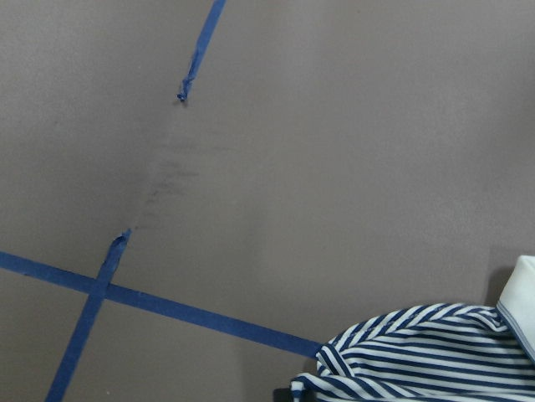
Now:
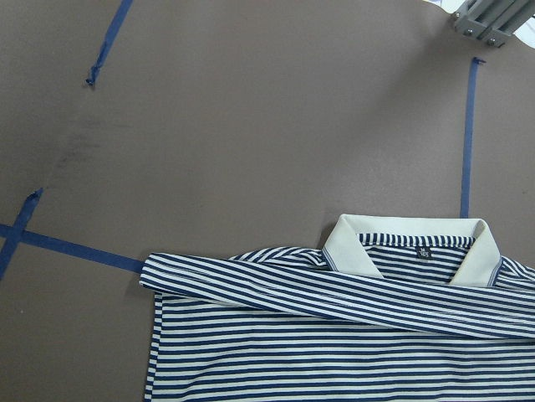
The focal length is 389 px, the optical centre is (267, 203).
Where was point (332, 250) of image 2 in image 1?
[515, 310]
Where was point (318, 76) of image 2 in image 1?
[458, 73]
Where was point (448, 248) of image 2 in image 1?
out of view
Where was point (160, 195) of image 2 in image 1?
[271, 234]
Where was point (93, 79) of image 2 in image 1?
[185, 95]
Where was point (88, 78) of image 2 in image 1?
[179, 93]
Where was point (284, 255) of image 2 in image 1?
[446, 317]
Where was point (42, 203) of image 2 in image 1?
[130, 249]
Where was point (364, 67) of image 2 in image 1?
[517, 58]
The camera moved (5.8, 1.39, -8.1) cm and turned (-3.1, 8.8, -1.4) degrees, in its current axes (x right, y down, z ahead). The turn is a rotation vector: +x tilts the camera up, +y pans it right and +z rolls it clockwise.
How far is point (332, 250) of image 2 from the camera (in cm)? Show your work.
Same point in image 1: (515, 310)
Lens distortion: small
With the camera's turn undone = (515, 310) rotated by (3.1, -8.8, 1.4) degrees = (433, 285)
Shift in x = 433 - 332 = 101 px
Pixels from centre = 433 - 267 = 166 px
Depth = (focal length * move right - pixels from centre * move ahead) / shift = (389 * 5.8 - 166 * (-8.1)) / 101 = (2256.2 - (-1344.6)) / 101 = 3600.8 / 101 = 35.7 cm
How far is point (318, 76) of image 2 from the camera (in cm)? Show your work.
Same point in image 1: (458, 73)
Lens distortion: small
With the camera's turn undone = (458, 73) rotated by (3.1, -8.8, 1.4) degrees = (394, 62)
Shift in x = 394 - 318 = 76 px
Pixels from centre = 394 - 267 = 127 px
Depth = (focal length * move right - pixels from centre * move ahead) / shift = (389 * 5.8 - 127 * (-8.1)) / 76 = (2256.2 - (-1028.7)) / 76 = 3284.9 / 76 = 43.2 cm
